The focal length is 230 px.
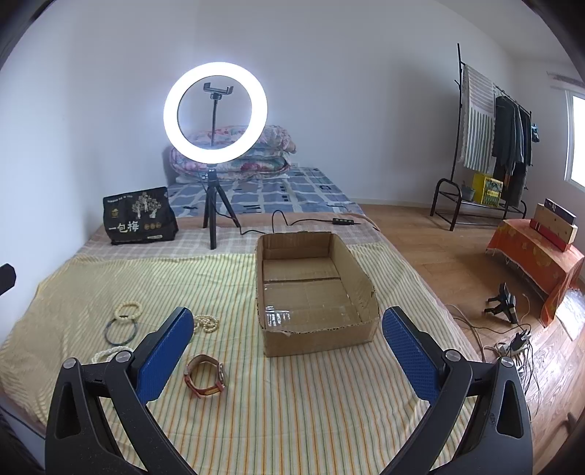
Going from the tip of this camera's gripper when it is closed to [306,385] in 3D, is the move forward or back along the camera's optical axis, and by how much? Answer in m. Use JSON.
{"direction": "forward", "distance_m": 0.116}

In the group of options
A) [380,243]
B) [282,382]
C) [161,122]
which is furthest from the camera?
[161,122]

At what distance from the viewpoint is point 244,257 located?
501 millimetres

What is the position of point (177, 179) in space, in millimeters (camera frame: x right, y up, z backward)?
(-660, 383, -1197)

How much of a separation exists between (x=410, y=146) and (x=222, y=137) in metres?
1.57

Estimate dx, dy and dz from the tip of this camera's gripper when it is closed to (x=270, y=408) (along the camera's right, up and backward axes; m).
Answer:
(-0.022, -0.160, -0.086)

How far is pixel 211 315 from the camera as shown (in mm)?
348

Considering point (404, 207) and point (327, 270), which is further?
point (404, 207)

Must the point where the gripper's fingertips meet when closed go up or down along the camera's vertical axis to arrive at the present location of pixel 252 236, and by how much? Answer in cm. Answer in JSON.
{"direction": "up", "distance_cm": 5.3}

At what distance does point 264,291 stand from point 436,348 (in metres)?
0.35

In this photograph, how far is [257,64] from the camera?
4.317 feet

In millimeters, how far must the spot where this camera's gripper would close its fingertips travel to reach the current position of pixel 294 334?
143

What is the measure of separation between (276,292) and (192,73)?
0.52 meters

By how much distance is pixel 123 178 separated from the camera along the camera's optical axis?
749mm

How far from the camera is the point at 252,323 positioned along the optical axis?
33.7 cm

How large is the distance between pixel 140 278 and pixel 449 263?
1.43m

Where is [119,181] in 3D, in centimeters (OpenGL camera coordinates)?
(-70.1, 25.6, -72.0)

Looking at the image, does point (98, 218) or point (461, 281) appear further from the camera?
point (461, 281)

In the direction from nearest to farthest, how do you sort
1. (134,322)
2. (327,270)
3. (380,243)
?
(134,322) → (327,270) → (380,243)

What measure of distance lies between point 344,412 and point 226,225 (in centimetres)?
57.9

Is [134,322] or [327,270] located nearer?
[134,322]

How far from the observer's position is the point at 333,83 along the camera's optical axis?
1418mm

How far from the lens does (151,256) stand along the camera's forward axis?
1.615 ft

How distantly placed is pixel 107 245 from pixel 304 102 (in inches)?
63.17

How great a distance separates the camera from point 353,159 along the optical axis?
1725 millimetres

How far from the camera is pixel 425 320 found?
0.33 m

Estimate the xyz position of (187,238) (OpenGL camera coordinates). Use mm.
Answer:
(-283, 13, -588)
